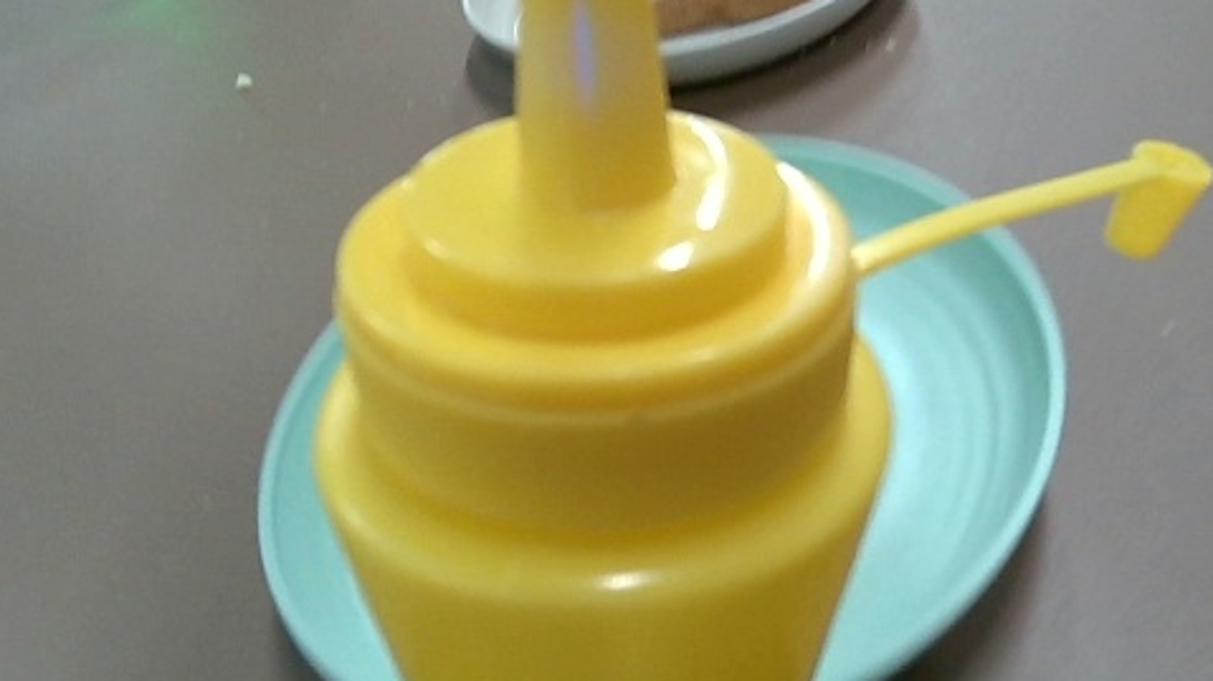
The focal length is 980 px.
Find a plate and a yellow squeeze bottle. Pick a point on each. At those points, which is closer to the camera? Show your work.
Plate: pixel (958, 325), depth ≈ 25.5 cm
Yellow squeeze bottle: pixel (603, 439), depth ≈ 5.4 cm
Comparison: 5.4 < 25.5
Closer to the camera: yellow squeeze bottle
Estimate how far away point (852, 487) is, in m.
0.063
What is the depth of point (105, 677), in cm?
24.3
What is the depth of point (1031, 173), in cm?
31.4
